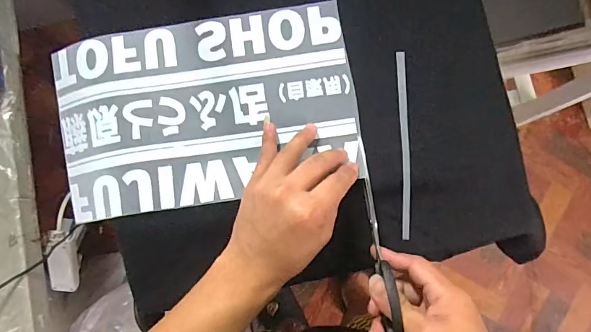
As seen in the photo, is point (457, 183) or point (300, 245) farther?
point (457, 183)

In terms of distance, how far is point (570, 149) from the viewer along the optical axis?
4.544 ft

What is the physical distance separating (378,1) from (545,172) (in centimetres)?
114.8

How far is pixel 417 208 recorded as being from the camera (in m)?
0.406

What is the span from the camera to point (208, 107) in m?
0.411

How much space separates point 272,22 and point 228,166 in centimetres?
15.3

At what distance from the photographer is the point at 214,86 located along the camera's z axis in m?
0.413

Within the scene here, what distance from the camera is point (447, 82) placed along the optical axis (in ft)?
1.355

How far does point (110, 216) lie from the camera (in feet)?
1.309

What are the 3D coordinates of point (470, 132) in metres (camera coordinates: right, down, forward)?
(0.165, -0.031, 0.405)

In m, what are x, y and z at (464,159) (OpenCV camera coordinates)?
(0.160, -0.006, 0.406)

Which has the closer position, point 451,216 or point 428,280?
point 428,280

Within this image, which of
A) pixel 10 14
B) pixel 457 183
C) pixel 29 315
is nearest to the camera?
pixel 457 183

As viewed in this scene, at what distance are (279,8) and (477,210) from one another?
0.923 ft

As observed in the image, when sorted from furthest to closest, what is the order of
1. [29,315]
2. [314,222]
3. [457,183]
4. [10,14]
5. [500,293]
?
[500,293] → [10,14] → [29,315] → [457,183] → [314,222]

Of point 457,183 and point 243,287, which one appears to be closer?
point 243,287

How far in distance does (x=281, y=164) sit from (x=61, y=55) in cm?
27.2

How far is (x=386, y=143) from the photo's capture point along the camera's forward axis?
1.331 feet

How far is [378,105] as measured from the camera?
0.412 metres

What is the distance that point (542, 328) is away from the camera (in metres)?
1.289

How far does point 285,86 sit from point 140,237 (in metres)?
0.207

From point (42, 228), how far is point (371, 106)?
49.5cm

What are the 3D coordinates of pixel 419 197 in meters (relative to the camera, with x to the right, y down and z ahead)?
(0.118, 0.030, 0.405)
